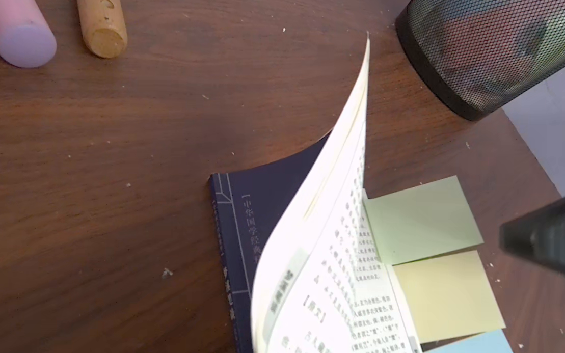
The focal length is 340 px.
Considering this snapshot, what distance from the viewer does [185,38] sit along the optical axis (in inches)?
9.82

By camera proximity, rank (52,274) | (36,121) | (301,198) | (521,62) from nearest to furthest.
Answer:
(301,198) → (52,274) → (36,121) → (521,62)

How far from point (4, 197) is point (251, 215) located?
0.120 metres

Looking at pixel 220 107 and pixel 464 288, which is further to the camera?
pixel 464 288

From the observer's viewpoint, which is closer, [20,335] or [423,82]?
[20,335]

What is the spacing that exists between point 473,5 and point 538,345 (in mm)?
341

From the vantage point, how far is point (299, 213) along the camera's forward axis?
11.2cm

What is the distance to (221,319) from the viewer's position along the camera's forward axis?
0.545 feet

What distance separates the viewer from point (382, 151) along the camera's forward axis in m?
0.325

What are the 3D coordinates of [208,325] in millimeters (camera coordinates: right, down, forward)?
(-36, 69, 161)

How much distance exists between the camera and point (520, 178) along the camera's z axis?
495 millimetres

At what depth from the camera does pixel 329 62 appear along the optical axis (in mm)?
347

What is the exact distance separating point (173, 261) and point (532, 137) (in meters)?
0.671

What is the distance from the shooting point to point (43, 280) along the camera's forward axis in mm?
134

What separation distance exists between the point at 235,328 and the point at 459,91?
413 millimetres

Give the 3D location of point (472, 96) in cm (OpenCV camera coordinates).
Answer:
(23.9, -9.2, 45.2)

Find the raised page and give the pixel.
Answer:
(315,251)

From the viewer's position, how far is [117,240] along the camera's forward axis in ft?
0.517
